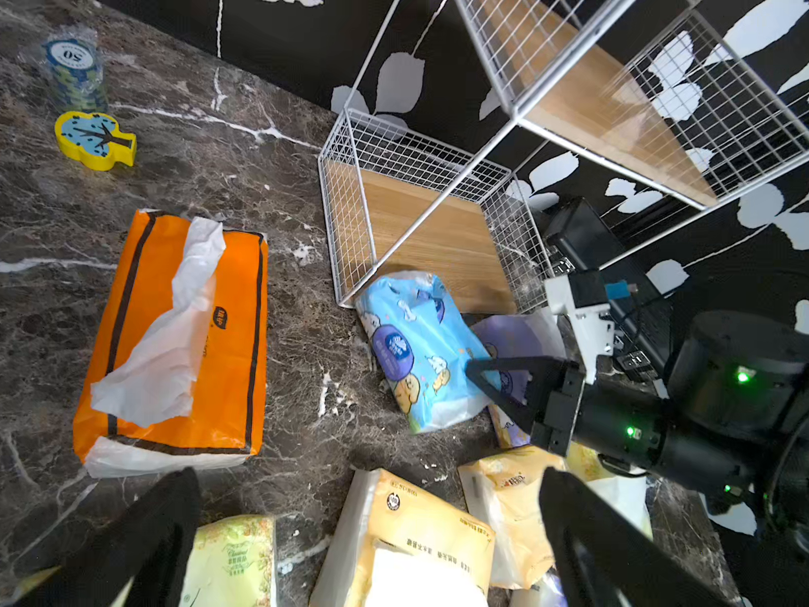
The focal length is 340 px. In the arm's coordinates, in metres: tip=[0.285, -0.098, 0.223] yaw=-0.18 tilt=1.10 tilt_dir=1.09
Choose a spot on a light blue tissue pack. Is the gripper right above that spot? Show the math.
Light blue tissue pack: at (417, 353)
Where the gripper would land: (232, 507)
Offset right in the picture ≈ 0.132 m
Offset up in the picture ≈ 0.119 m
Picture right, in the arm's axes = (cos(yaw), sin(yaw)) = (cos(-0.18), sin(-0.18)) = (0.984, -0.179)
Picture up, in the arm's axes = (-sin(yaw), cos(yaw)) = (0.179, 0.984)
Move = offset right × picture right + offset up × picture up = 0.132 × (0.984, -0.179) + 0.119 × (0.179, 0.984) = (0.151, 0.093) m
Goal = tip + move = (0.285, -0.098) + (0.151, 0.093) = (0.436, -0.005) m
Length of the move = √(0.151² + 0.093²) = 0.177 m
Lined up (within 0.02 m)? 0.177 ≥ 0.02, so no
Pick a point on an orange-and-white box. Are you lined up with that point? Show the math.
Orange-and-white box: at (182, 336)
Where the gripper would land: (232, 507)
Offset right in the picture ≈ -0.060 m
Offset up in the picture ≈ 0.074 m
Picture right, in the arm's axes = (cos(yaw), sin(yaw)) = (cos(-0.18), sin(-0.18)) = (0.984, -0.179)
Picture up, in the arm's axes = (-sin(yaw), cos(yaw)) = (0.179, 0.984)
Move = offset right × picture right + offset up × picture up = -0.060 × (0.984, -0.179) + 0.074 × (0.179, 0.984) = (-0.046, 0.084) m
Goal = tip + move = (0.285, -0.098) + (-0.046, 0.084) = (0.239, -0.014) m
Length of the move = √((-0.046)² + 0.084²) = 0.096 m
Lined up (within 0.02 m)? 0.096 ≥ 0.02, so no
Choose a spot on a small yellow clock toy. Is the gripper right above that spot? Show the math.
Small yellow clock toy: at (94, 139)
Where the gripper would land: (232, 507)
Offset right in the picture ≈ -0.171 m
Offset up in the picture ≈ 0.253 m
Picture right, in the arm's axes = (cos(yaw), sin(yaw)) = (cos(-0.18), sin(-0.18)) = (0.984, -0.179)
Picture up, in the arm's axes = (-sin(yaw), cos(yaw)) = (0.179, 0.984)
Move = offset right × picture right + offset up × picture up = -0.171 × (0.984, -0.179) + 0.253 × (0.179, 0.984) = (-0.123, 0.280) m
Goal = tip + move = (0.285, -0.098) + (-0.123, 0.280) = (0.162, 0.182) m
Length of the move = √((-0.123)² + 0.280²) = 0.306 m
Lined up (within 0.02 m)? 0.306 ≥ 0.02, so no
